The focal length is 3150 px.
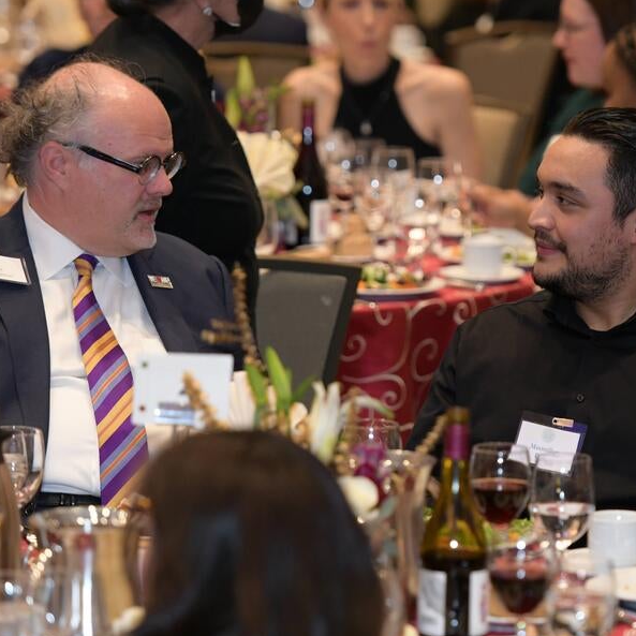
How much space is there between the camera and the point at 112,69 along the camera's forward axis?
5922 millimetres

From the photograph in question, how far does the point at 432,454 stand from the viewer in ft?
17.9

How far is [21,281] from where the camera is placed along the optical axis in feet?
18.3

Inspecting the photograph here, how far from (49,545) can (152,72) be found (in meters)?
3.05

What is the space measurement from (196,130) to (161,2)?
1.20 feet

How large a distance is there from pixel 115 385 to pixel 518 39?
9.36 metres

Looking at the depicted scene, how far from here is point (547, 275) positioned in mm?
5660

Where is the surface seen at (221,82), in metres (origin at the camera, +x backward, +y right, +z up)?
(-13.18, -0.40, 0.99)

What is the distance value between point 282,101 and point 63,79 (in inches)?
222

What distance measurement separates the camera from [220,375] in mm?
4067

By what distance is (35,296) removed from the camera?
18.3 ft

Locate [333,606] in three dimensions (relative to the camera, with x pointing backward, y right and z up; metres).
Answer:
(-2.80, 0.01, -0.26)

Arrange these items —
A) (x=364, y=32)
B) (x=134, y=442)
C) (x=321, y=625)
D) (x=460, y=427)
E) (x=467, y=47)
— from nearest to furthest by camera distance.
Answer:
(x=321, y=625)
(x=460, y=427)
(x=134, y=442)
(x=364, y=32)
(x=467, y=47)

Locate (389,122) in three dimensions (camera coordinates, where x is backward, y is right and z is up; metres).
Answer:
(-11.58, 0.26, 0.72)

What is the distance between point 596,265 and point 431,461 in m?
1.63

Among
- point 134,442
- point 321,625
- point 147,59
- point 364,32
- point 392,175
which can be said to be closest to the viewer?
point 321,625

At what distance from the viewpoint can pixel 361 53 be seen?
11522 millimetres

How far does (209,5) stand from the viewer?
7.14 metres

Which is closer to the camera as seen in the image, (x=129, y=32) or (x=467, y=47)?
(x=129, y=32)

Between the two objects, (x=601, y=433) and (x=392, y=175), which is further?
(x=392, y=175)

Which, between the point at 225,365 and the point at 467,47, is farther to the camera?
the point at 467,47

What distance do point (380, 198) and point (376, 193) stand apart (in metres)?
0.02

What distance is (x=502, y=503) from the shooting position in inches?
173
